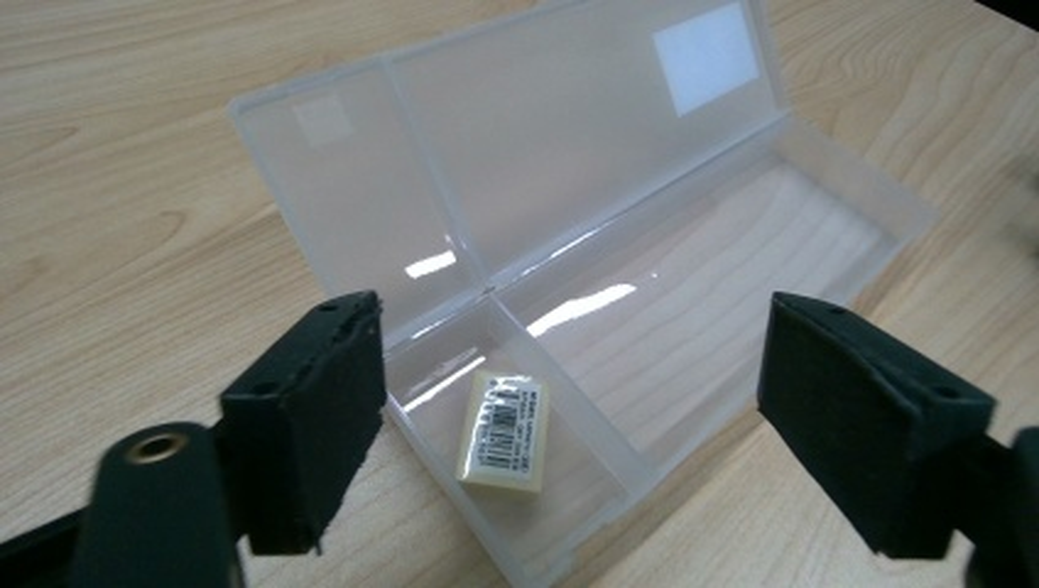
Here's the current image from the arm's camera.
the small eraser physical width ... 0.9 inches
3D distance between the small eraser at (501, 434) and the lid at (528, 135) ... 3.6 inches
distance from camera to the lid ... 6.6 inches
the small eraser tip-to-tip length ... 1.3 inches
